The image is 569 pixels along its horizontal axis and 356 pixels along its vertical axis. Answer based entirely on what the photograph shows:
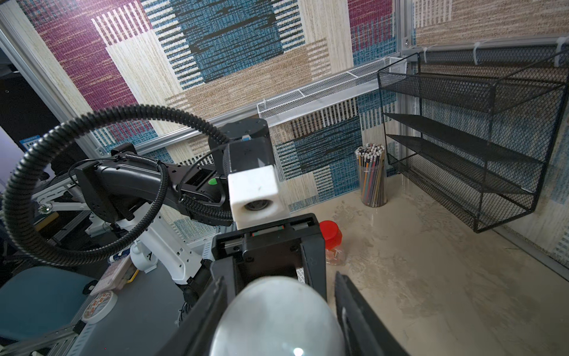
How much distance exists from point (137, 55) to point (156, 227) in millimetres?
461

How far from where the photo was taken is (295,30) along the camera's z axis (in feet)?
1.924

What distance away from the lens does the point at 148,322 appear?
1.933 ft

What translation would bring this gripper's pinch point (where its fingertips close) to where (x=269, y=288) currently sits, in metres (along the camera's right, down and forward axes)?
(-0.006, -0.002, -0.002)

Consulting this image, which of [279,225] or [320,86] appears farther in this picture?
[320,86]

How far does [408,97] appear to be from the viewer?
0.671 metres

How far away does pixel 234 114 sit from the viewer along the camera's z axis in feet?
2.096

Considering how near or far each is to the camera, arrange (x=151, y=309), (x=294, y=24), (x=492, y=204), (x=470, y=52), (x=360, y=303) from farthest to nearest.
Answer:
(x=151, y=309) > (x=294, y=24) > (x=492, y=204) > (x=470, y=52) > (x=360, y=303)

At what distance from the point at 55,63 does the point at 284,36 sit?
63.6cm

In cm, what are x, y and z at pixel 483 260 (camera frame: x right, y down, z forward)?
(45.9, 17.9, 45.1)

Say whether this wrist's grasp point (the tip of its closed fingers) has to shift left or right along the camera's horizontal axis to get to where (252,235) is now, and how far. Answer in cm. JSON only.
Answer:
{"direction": "left", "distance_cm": 2.7}

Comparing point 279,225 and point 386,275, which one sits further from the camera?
point 386,275

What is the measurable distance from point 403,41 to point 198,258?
82.6cm

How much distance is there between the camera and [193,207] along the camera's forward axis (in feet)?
0.916

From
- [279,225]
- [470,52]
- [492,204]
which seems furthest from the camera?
[492,204]

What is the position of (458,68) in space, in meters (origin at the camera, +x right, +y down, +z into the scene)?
(0.412, -0.233, 0.464)

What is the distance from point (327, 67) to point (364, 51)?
0.126 m

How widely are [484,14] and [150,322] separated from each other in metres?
1.088

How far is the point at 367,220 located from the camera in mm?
643

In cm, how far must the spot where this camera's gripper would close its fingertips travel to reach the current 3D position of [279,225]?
9.4

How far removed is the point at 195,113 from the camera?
0.651 metres

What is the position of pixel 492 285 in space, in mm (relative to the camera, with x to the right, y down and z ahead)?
(436, 210, 411)

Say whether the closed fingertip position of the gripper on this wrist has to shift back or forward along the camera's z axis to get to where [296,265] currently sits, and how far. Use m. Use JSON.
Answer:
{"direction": "forward", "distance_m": 0.093}

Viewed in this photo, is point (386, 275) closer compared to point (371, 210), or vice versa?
point (386, 275)

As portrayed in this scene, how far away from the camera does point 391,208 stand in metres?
0.655

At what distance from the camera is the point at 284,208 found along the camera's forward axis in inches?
5.56

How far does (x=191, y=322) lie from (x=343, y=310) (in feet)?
0.192
